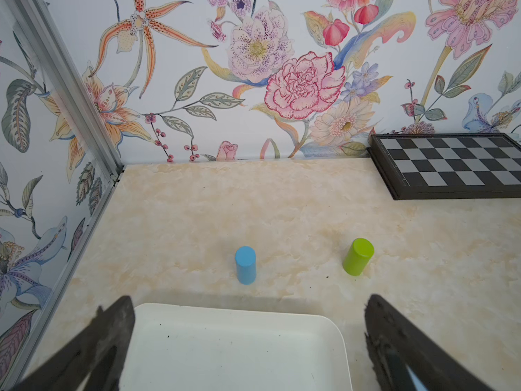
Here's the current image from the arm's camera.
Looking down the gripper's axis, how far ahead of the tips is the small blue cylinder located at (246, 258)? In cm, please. 18.3 cm
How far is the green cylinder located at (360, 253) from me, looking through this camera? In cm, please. 33.3 cm
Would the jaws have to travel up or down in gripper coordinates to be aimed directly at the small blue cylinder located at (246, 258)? down
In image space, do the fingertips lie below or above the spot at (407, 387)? above
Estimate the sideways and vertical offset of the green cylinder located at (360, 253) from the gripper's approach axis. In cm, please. right by 15.5 cm and down by 15.4 cm
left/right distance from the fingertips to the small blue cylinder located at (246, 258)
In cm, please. left by 0.7 cm
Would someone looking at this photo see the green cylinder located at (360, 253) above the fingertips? yes
